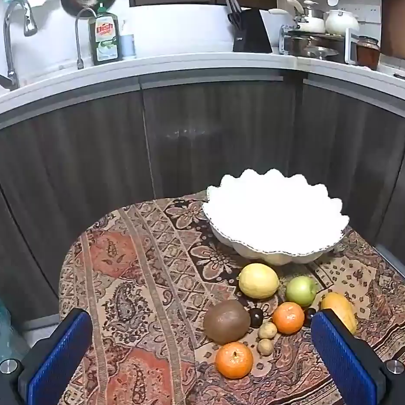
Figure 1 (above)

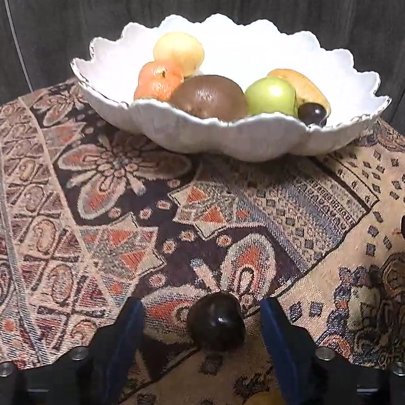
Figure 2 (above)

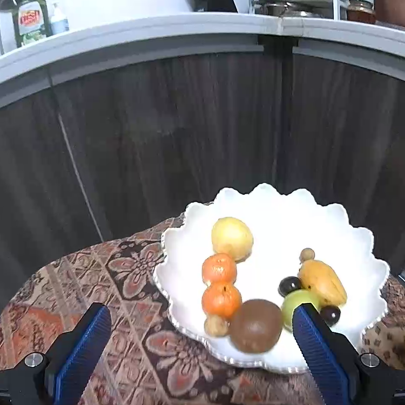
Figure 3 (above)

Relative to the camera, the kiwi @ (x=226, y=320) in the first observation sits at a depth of 33.7 cm.
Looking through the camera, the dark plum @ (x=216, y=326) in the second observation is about 11.5 cm away.
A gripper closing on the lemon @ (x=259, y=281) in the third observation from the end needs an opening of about 6.4 cm.
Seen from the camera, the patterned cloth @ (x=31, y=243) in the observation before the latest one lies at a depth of 15.6 cm.
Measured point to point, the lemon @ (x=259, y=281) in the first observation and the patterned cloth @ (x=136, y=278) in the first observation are 21.2 cm apart.
